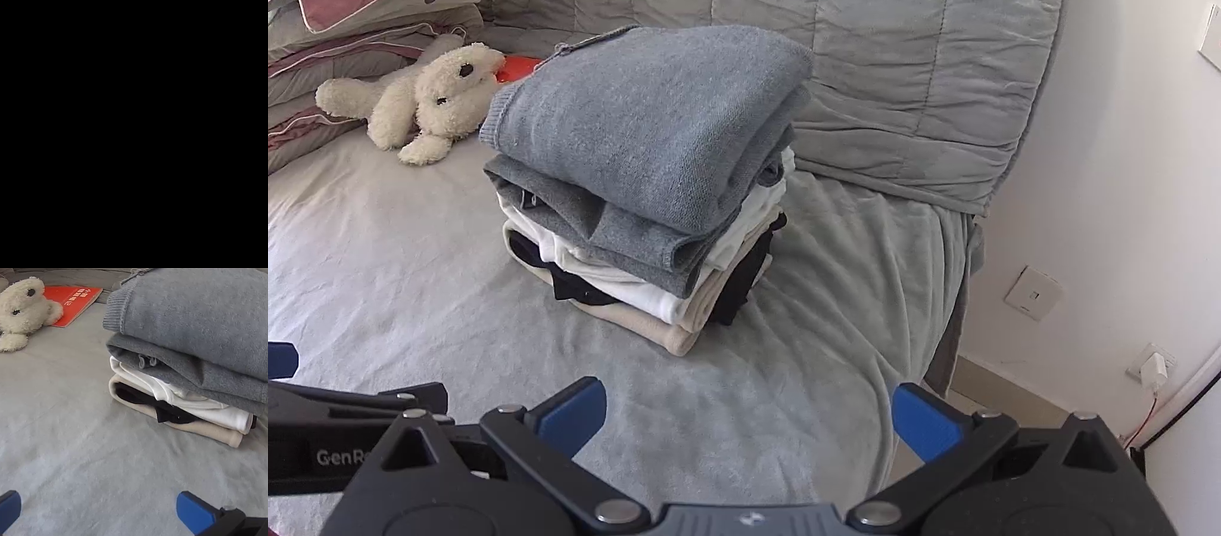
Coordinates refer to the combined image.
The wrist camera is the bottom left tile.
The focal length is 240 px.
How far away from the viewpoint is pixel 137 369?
272 mm

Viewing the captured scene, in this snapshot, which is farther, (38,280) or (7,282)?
(7,282)

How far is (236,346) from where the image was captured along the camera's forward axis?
0.21 metres

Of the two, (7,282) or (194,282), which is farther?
(7,282)

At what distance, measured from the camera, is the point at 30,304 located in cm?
43.3

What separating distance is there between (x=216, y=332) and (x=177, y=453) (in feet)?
0.46

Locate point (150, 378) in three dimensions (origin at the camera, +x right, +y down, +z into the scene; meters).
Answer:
(0.019, -0.028, 0.285)

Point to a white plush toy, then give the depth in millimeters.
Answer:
(3, 311), 417 millimeters

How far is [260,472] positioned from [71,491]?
0.22 meters

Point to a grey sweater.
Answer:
[204,314]

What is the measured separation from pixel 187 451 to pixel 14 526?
0.21 meters

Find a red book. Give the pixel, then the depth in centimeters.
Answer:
[75,305], 52.6 centimeters

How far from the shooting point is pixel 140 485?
0.791ft

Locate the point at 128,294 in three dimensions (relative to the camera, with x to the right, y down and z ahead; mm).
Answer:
(-3, -117, 247)

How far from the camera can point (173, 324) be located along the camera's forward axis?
0.745 feet

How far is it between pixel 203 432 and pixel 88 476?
0.15m

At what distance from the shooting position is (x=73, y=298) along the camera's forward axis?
1.786ft

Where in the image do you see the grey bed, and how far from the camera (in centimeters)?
(36, 434), 28.2 centimeters

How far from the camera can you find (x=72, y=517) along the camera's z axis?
20.9 centimetres

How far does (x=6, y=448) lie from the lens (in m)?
0.26

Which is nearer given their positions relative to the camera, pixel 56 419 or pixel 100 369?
pixel 56 419
